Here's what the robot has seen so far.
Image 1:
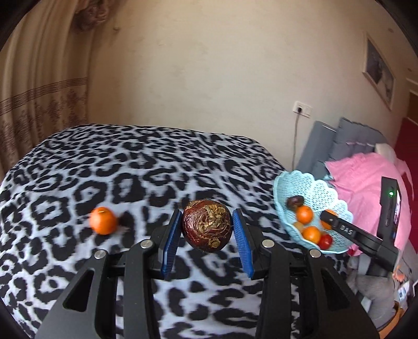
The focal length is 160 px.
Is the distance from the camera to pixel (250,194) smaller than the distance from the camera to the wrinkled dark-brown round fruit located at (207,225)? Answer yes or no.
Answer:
No.
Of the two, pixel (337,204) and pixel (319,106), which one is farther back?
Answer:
Pixel (319,106).
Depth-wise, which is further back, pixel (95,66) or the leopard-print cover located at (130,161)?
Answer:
Pixel (95,66).
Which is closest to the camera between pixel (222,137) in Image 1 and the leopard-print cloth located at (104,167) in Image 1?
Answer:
The leopard-print cloth located at (104,167) in Image 1.
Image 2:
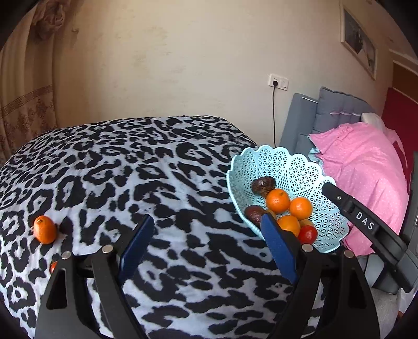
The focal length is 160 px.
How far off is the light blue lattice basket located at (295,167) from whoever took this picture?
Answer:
29.0 centimeters.
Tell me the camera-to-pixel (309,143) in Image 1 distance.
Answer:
112.9 centimeters.
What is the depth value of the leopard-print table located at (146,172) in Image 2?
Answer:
26.4 centimeters.
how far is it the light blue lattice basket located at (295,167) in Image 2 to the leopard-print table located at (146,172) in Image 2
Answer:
28.4 centimeters.
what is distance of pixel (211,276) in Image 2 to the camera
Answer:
15.3 centimeters.
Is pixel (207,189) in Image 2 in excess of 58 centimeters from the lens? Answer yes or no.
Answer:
No.
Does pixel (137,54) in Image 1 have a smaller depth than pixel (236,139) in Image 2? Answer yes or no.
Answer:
No.
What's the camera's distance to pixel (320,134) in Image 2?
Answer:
96.9 centimeters.
